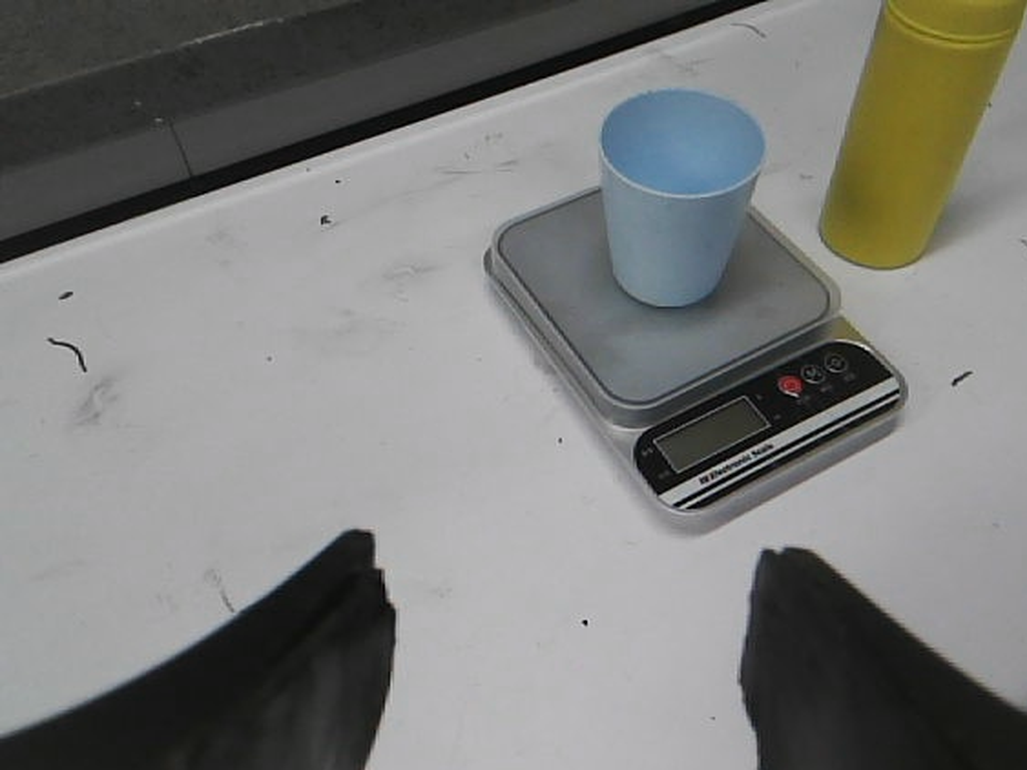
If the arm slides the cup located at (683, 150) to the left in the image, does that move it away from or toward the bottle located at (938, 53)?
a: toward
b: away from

b: away from

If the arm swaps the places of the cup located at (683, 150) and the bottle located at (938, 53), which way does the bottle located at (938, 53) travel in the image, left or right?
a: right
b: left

b: left

